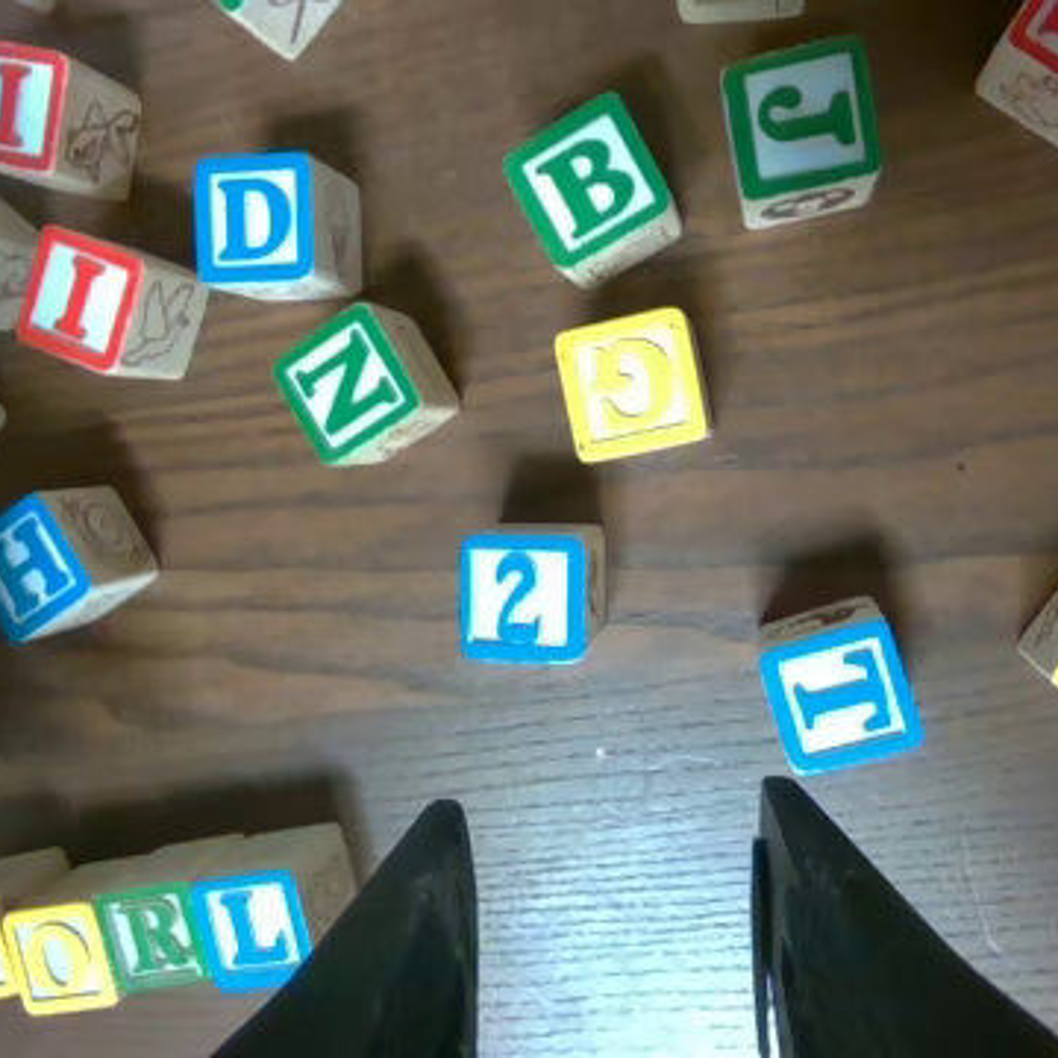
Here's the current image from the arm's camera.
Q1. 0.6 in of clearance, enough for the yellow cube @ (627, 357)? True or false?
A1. False.

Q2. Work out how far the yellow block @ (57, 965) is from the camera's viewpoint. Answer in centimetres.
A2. Approx. 25.4 cm.

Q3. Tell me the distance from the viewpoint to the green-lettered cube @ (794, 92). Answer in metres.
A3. Approx. 0.202 m.

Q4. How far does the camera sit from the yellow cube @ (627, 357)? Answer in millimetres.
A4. Approx. 213 mm.

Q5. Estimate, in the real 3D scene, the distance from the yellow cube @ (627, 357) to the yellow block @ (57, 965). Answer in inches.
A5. Approx. 8.7 in.

